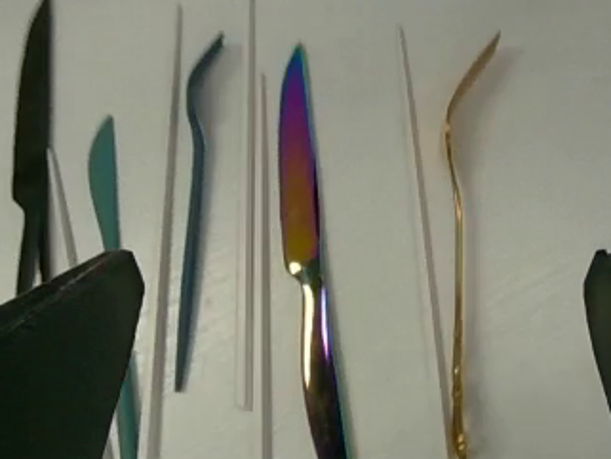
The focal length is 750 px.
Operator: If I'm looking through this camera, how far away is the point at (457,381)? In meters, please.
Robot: 0.336 meters
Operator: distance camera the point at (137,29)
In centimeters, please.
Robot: 40.4 centimeters
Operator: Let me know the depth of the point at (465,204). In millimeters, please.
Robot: 352 millimeters
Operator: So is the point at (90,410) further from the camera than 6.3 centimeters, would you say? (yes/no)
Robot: Yes
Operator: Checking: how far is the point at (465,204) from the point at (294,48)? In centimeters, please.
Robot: 12.0 centimeters
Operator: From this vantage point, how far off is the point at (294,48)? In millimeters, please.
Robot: 384 millimeters
